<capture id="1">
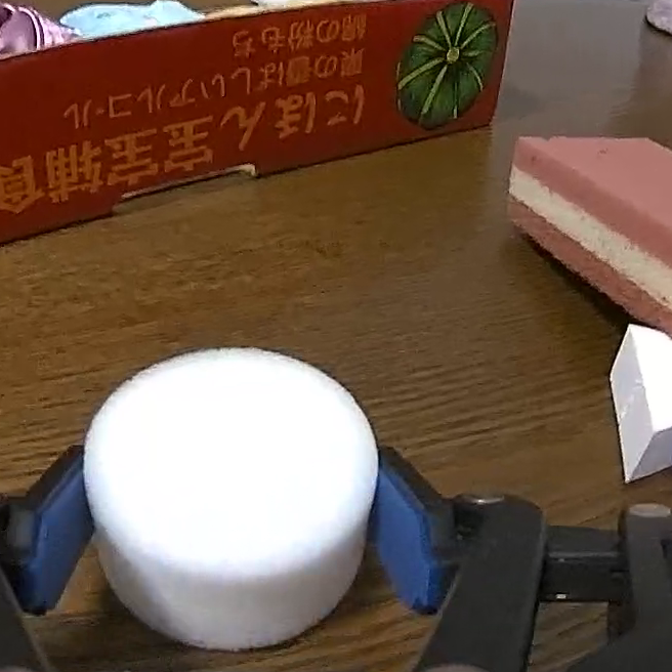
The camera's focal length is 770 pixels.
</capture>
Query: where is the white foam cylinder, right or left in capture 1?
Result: left
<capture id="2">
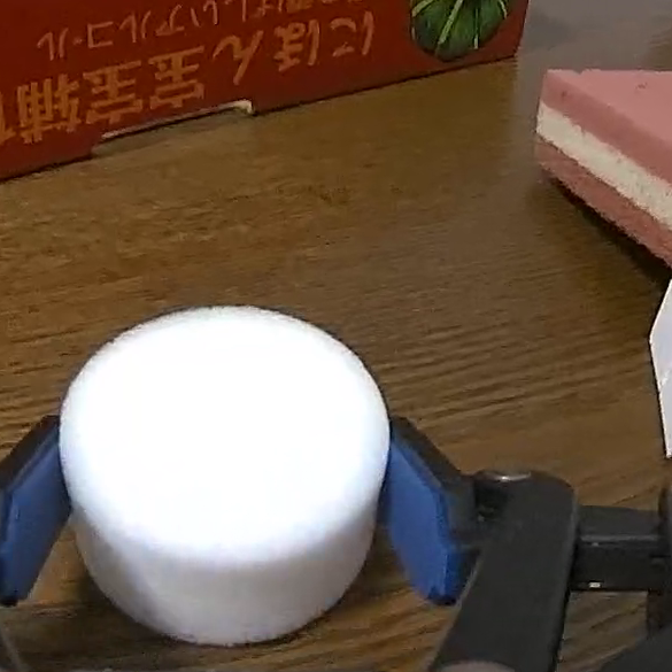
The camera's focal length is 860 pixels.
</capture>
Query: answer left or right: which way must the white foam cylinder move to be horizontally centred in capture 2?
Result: right
